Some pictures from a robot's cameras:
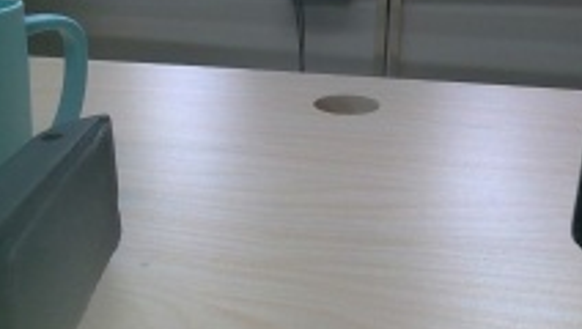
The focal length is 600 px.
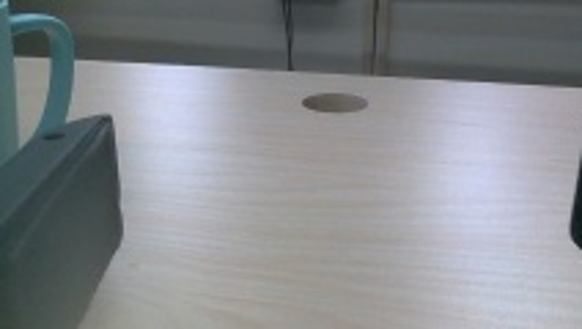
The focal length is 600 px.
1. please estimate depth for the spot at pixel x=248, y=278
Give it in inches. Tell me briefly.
9.4 inches from the camera.
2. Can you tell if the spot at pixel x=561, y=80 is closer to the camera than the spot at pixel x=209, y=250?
no
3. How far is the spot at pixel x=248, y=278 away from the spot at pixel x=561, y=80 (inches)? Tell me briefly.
Just about 53.1 inches.
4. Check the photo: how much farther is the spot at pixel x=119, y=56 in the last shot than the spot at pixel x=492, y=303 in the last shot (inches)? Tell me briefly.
Depth difference is 53.7 inches.
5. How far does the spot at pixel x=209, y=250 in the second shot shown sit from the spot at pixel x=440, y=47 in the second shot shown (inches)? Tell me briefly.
Straight line: 50.1 inches.
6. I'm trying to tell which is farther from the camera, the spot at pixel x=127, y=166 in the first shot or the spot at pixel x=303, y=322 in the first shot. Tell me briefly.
The spot at pixel x=127, y=166 in the first shot, it's more distant.
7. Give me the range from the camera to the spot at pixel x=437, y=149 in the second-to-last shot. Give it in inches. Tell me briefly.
14.2 inches.
